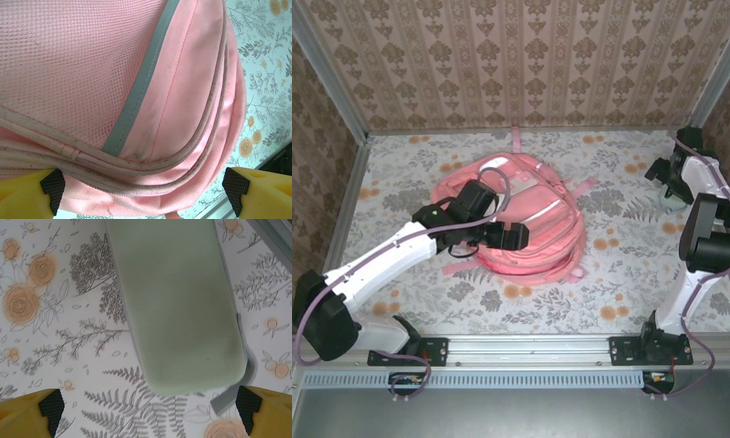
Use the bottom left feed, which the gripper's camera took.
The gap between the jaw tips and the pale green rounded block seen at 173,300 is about 2.4 inches.
